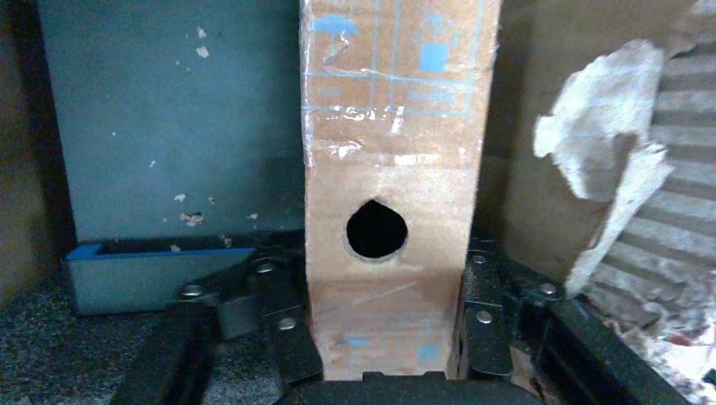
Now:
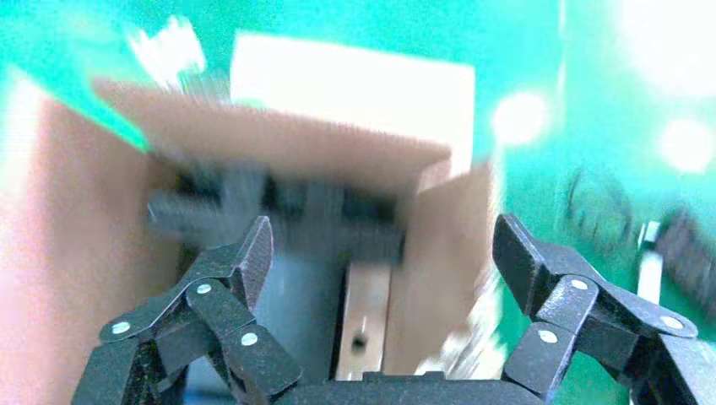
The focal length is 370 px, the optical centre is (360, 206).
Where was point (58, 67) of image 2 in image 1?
out of view
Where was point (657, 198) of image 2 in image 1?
out of view
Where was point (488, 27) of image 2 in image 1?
out of view
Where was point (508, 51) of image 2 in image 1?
out of view
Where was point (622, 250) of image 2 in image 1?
out of view
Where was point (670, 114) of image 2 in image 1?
out of view
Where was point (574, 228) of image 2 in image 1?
out of view
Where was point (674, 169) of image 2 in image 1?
out of view
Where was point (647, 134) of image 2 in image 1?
out of view
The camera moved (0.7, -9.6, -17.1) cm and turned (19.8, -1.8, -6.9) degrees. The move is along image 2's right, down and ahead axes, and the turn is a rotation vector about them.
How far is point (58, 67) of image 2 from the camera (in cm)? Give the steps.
Same point in image 1: out of view, so can't triangulate
Depth ≈ 36.3 cm
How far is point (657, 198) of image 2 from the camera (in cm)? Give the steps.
Same point in image 1: out of view, so can't triangulate
Depth ≈ 45.2 cm
